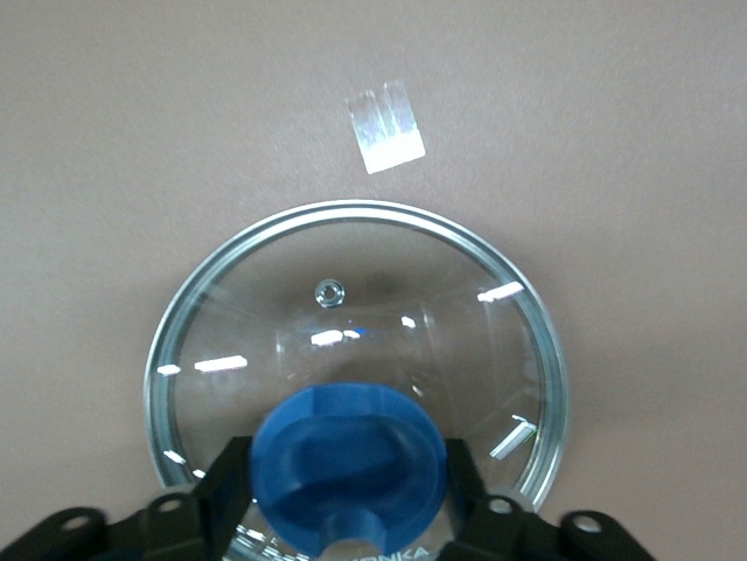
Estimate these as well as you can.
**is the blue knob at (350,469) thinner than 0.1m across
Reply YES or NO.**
YES

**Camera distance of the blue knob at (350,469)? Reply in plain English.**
The blue knob at (350,469) lies at roughly 0.137m from the camera.

